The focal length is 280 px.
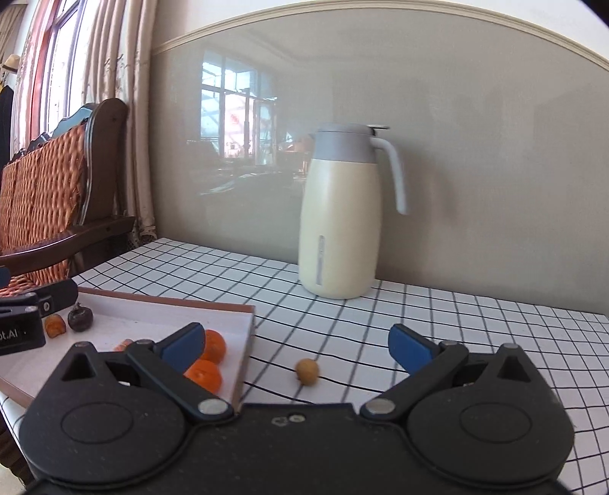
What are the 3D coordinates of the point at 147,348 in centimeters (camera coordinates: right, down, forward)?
(-4.9, 2.9, 8.1)

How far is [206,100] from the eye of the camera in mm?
588

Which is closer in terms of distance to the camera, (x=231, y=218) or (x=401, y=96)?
(x=401, y=96)

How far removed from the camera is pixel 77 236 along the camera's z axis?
518 mm

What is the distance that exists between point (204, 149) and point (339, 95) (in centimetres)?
34.9

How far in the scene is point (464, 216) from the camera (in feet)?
1.510

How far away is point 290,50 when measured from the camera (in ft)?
1.570

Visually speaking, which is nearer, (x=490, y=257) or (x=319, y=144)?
(x=319, y=144)

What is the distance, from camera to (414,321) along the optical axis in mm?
397

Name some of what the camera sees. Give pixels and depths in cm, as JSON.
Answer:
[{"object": "cream thermos jug", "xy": [341, 217], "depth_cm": 41.2}, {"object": "checked tablecloth", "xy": [438, 324], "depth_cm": 38.8}, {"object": "dark purple fruit", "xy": [80, 317], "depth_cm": 31.7}, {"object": "white tray", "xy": [164, 316], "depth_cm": 35.4}]

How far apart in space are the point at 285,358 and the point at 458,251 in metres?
0.385

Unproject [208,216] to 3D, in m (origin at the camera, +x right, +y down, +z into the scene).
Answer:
(-0.223, -0.107, 0.688)

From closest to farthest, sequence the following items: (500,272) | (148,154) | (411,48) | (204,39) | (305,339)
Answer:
1. (305,339)
2. (411,48)
3. (500,272)
4. (204,39)
5. (148,154)

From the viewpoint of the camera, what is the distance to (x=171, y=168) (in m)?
0.690

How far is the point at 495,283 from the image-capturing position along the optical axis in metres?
0.467

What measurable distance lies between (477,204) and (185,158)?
67.8 centimetres

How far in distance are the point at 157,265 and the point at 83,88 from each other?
28.82 inches

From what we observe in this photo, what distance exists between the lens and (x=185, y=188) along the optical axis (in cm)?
69.2
